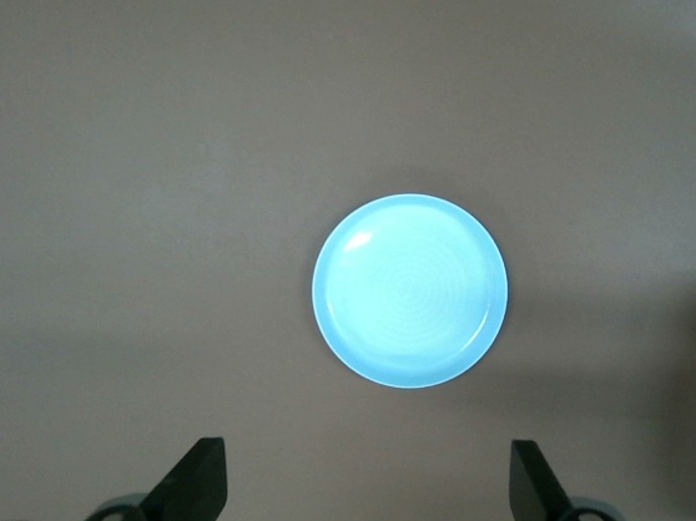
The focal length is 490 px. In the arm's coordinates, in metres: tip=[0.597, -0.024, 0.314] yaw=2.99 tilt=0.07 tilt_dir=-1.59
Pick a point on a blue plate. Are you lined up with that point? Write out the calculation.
Blue plate: pixel (408, 289)
Spot straight below the gripper: (391, 340)
Gap right in the picture ≈ 0.018 m
Gap up in the picture ≈ 0.050 m
Picture right, in the arm's axes = (cos(yaw), sin(yaw)) = (cos(2.99), sin(2.99)) = (-0.989, 0.151)
Picture up, in the arm's axes = (-sin(yaw), cos(yaw)) = (-0.151, -0.989)
Move = gap right × picture right + gap up × picture up = 0.018 × (-0.989, 0.151) + 0.050 × (-0.151, -0.989) = (-0.025, -0.047) m
New position = tip + move = (0.597, -0.024) + (-0.025, -0.047) = (0.572, -0.071) m
Length of the move = √((-0.025)² + (-0.047)²) = 0.053 m
Lined up (within 0.02 m)? 0.053 ≥ 0.02, so no
